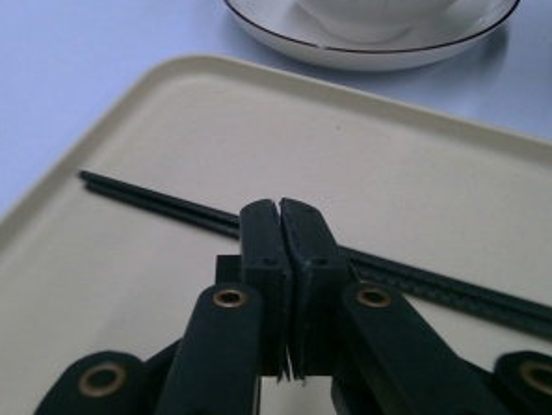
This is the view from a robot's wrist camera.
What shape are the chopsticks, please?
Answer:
Long, thin and straight.
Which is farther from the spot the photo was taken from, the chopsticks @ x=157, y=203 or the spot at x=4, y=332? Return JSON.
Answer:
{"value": "chopsticks @ x=157, y=203"}
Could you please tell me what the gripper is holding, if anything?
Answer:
Nothing, as far as I can see.
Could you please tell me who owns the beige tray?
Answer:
I'm sorry, but I can't tell who owns the tray from this photo.
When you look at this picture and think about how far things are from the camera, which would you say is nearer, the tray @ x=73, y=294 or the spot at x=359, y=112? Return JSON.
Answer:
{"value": "tray @ x=73, y=294"}
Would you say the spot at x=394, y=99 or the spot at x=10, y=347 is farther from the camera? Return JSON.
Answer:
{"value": "spot at x=394, y=99"}
